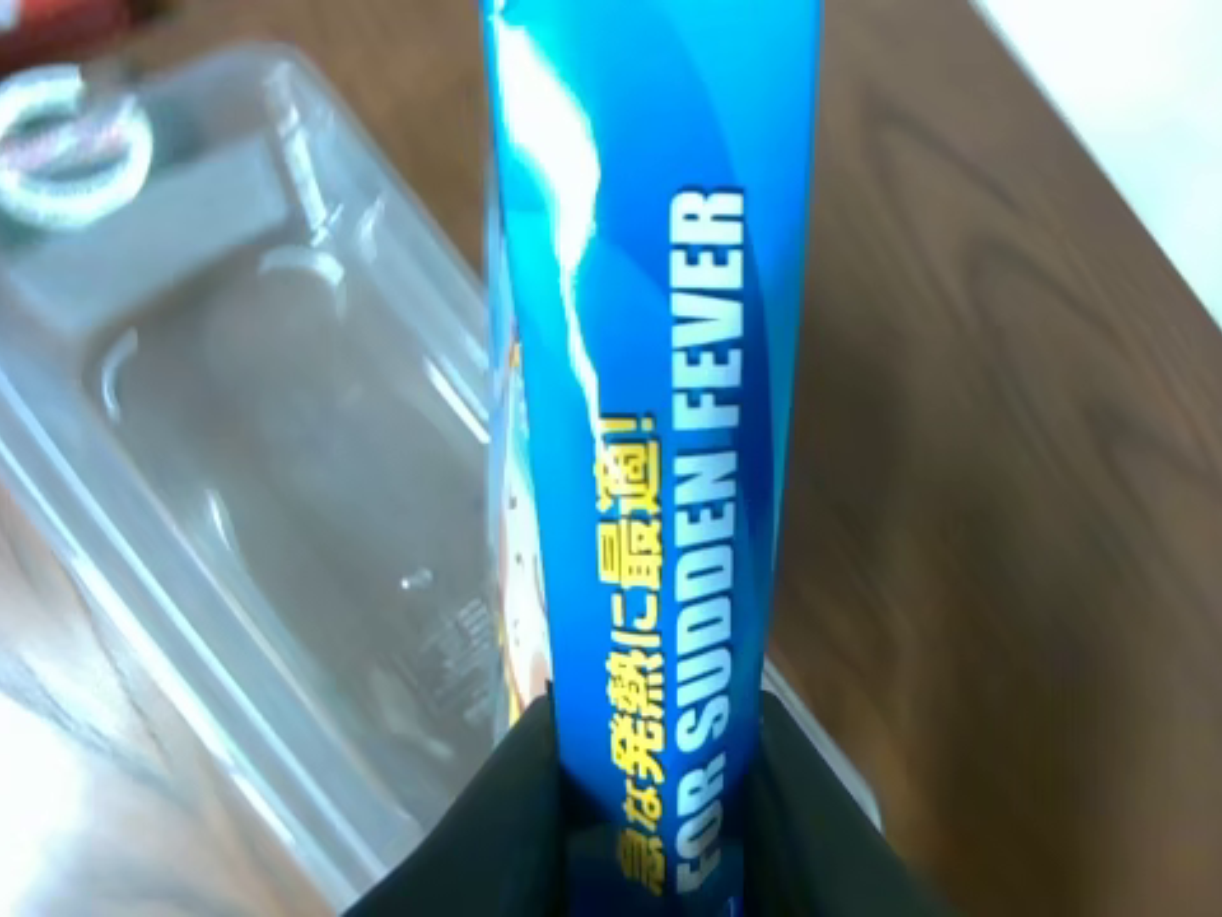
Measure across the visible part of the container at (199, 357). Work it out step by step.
Physical size ≈ 18.6 cm
Opposite edges: (76, 583), (472, 278)
Size in the image = √((472 - 76)² + (583 - 278)²) = 500 px
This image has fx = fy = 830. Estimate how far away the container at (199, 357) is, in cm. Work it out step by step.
Depth = focal length × physical size / size in the image = 830 × 18.6 / 500 = 30.9 cm
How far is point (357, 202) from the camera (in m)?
0.34
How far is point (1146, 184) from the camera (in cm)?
44.3
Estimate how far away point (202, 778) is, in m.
0.29
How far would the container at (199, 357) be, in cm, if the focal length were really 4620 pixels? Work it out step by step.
Depth = focal length × physical size / size in the image = 4620 × 18.6 / 500 = 171.9 cm
